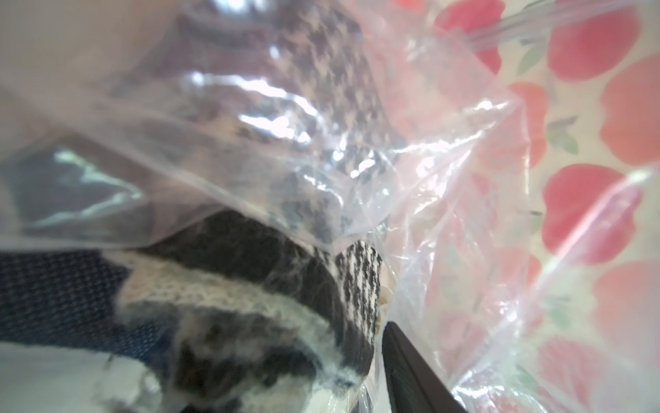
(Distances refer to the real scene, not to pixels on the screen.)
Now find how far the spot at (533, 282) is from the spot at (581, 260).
It comes to 91 mm.
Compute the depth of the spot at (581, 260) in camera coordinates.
Around 459 mm.
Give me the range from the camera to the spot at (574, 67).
I'd estimate 447 mm.
